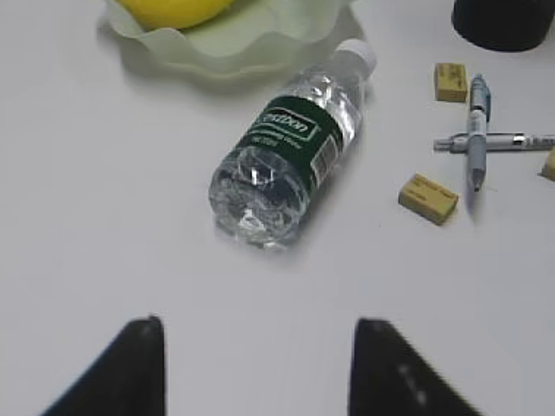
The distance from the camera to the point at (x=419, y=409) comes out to 9.0 centimetres.
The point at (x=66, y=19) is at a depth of 59.3 centimetres.
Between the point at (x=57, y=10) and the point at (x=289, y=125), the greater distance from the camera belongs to the point at (x=57, y=10).
